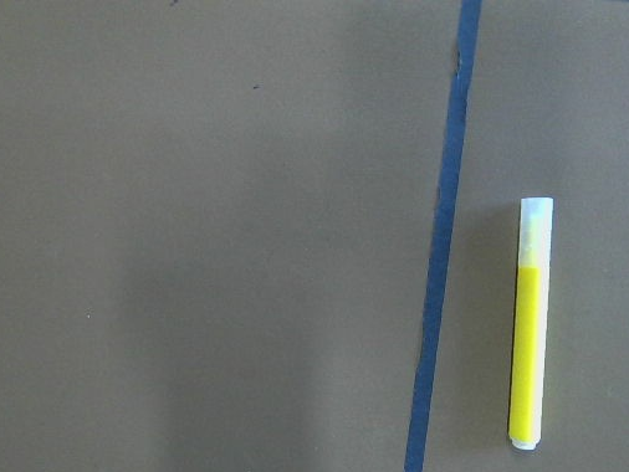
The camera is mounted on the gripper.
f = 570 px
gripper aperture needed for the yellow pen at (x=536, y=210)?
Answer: approximately 16 millimetres
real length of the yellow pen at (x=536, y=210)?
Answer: approximately 132 millimetres
